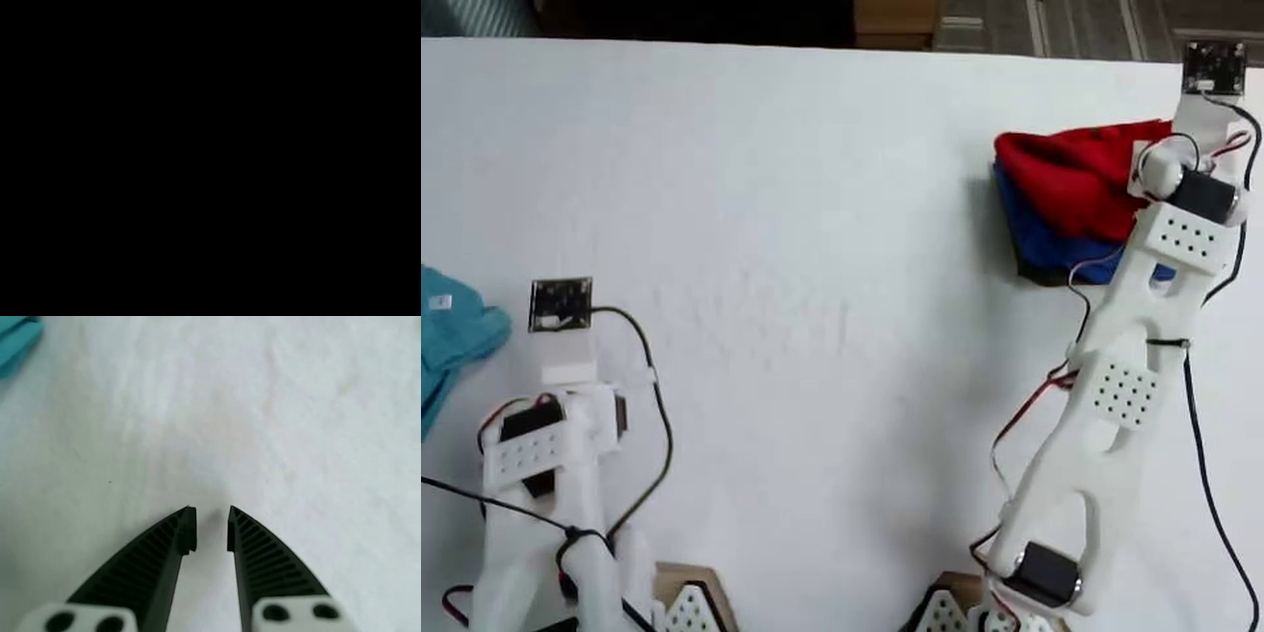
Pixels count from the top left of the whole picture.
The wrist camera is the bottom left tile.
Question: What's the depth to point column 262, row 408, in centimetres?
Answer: 12.9 cm

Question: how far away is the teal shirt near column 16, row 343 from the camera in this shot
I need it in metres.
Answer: 0.118 m

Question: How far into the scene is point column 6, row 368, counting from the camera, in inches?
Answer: 5.0 in

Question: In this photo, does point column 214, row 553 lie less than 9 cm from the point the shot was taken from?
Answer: Nope

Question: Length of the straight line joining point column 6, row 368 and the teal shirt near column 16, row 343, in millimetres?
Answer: 15 mm

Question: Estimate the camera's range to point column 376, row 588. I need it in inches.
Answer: 5.0 in

